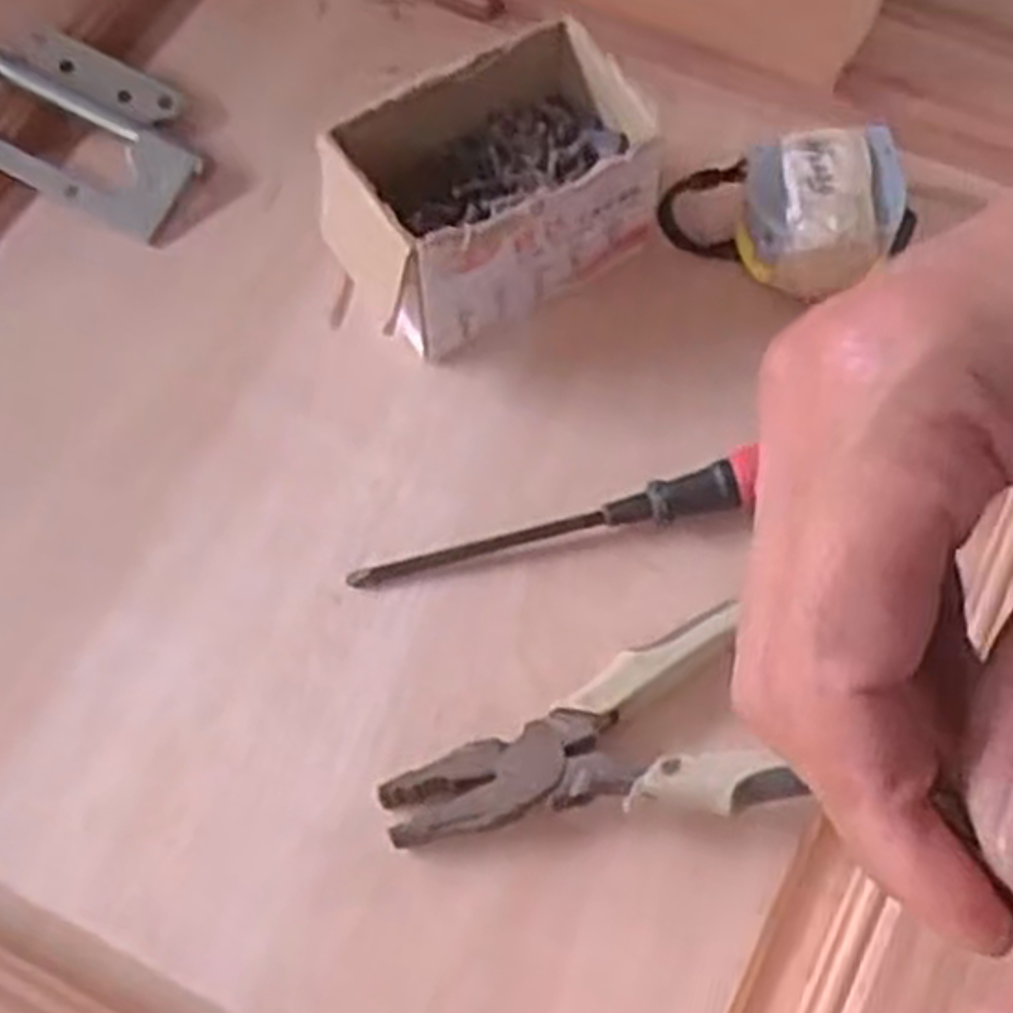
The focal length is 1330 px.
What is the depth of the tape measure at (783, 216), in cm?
52.2
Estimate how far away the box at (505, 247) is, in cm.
51.0
